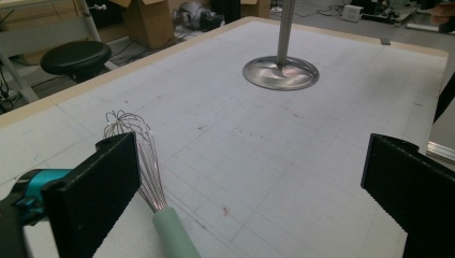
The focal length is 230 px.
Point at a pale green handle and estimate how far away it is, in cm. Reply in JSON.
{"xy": [179, 245], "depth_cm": 19.1}
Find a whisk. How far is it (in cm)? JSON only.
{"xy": [123, 122], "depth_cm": 35.9}
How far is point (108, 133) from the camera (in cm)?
33.7
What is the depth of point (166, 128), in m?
0.34
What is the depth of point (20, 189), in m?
0.07
